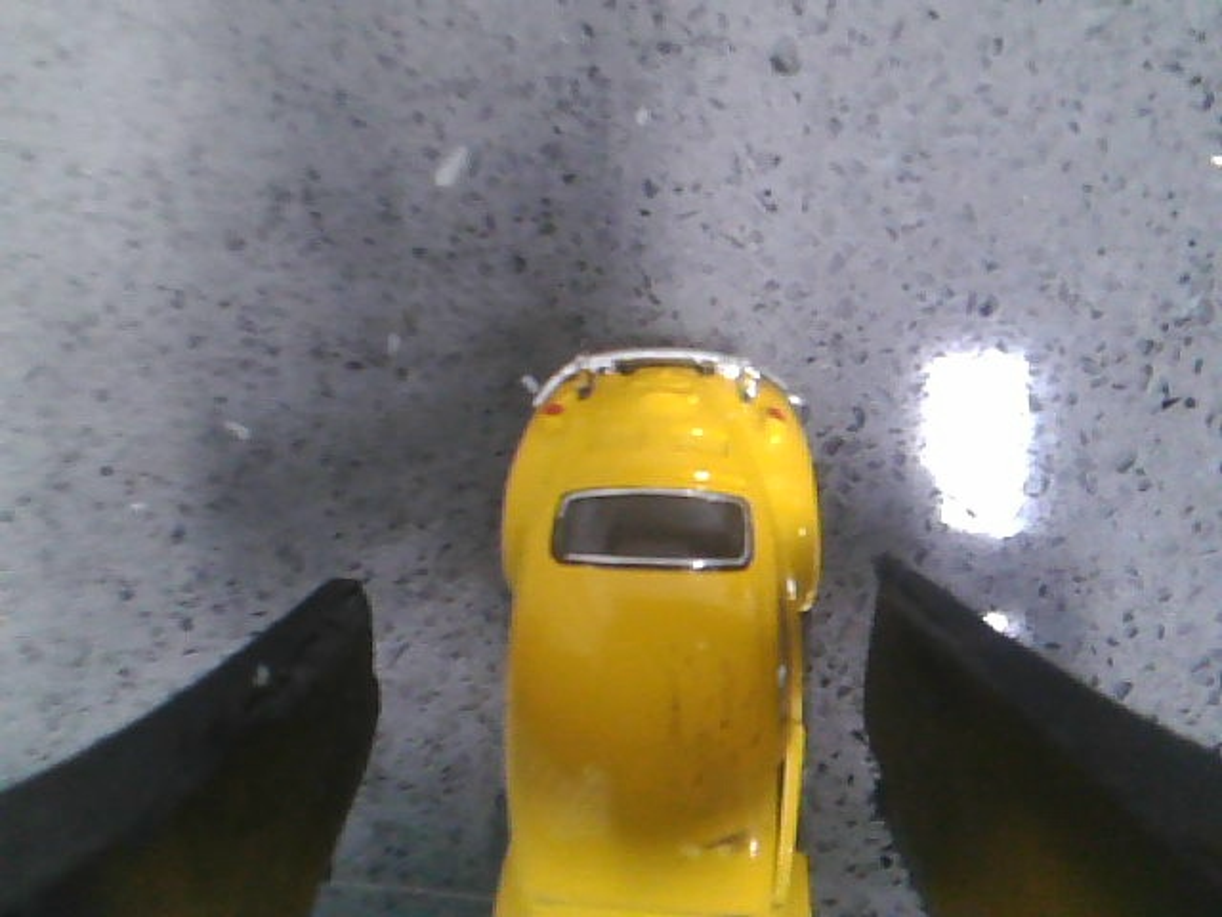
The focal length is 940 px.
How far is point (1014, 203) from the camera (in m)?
0.141
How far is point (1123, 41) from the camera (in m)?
0.137
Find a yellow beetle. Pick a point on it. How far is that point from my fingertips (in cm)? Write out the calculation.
Where the fingertips would meet: at (609, 688), depth ≈ 11.6 cm
Yellow beetle: at (659, 526), depth ≈ 11.5 cm
Forward = object depth − fingertip depth = 11.5 − 11.6 = -0.1 cm
Right of the fingertips ≈ 0.6 cm
Down from the fingertips ≈ -2.0 cm
Distance = √(forward² + right² + down²) = √((-0.1)² + 0.6² + (-2.0)²) = 2.1 cm
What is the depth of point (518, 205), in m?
0.149
